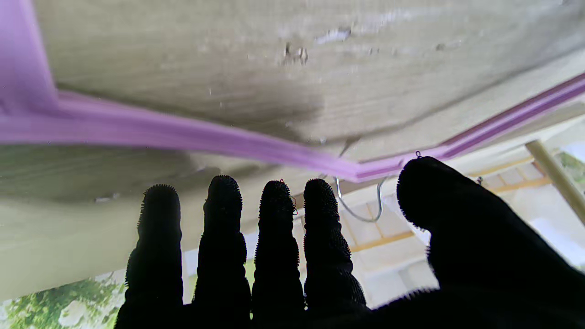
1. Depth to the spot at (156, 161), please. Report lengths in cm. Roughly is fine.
Approximately 13 cm.
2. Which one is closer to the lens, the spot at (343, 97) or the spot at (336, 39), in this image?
Looks like the spot at (336, 39).
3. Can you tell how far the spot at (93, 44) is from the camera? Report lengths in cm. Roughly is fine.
The camera is 7 cm from the spot at (93, 44).
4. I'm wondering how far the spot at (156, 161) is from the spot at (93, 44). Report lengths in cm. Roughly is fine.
Close to 7 cm.
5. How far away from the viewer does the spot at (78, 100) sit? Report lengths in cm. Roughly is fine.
That's 8 cm.
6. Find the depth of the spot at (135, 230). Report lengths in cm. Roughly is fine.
I'd say 22 cm.
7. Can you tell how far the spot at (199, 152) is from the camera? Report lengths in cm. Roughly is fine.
Roughly 14 cm.
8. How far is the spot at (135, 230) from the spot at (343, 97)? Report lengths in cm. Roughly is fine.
My estimate is 21 cm.
